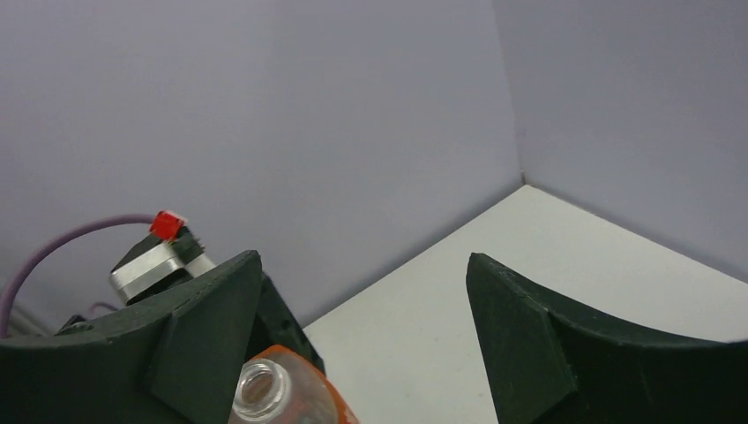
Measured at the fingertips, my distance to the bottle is 9.9 cm.
